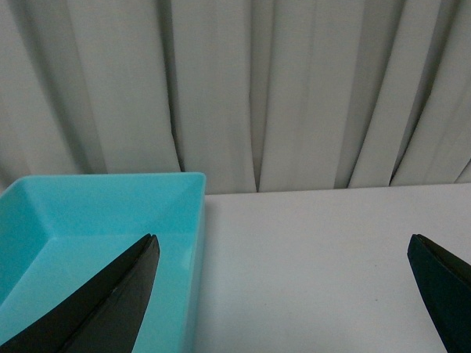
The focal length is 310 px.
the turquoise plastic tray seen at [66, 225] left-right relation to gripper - Left.
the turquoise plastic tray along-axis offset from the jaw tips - 27 cm.
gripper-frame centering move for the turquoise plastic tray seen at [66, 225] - Left: 27 cm, down: 22 cm.
